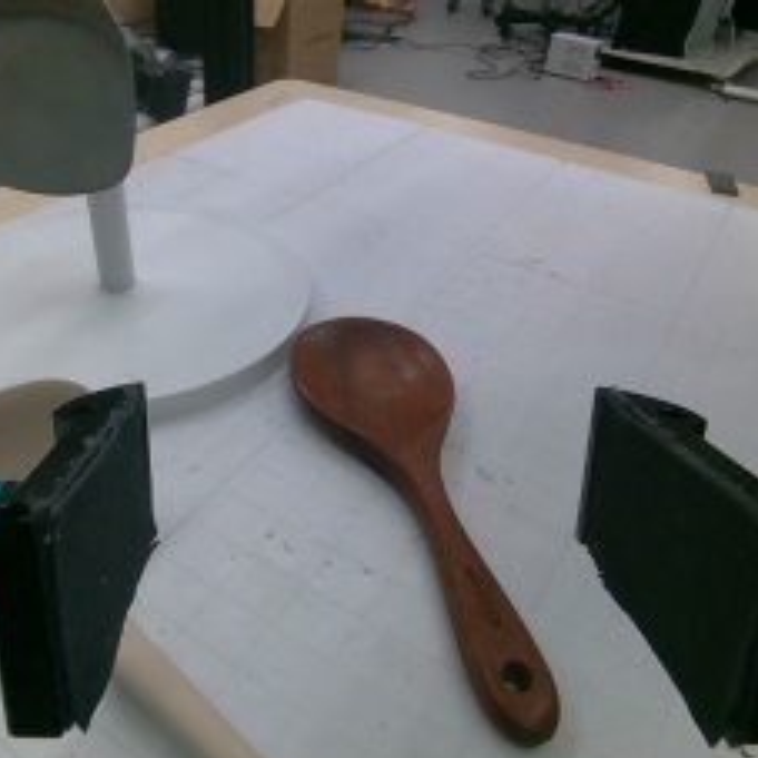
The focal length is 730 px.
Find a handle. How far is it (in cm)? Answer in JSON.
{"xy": [512, 676], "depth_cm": 22.5}
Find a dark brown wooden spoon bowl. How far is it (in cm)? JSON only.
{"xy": [372, 379], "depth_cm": 33.7}
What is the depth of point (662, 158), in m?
2.463
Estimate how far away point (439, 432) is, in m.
0.305
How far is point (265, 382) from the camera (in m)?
0.347
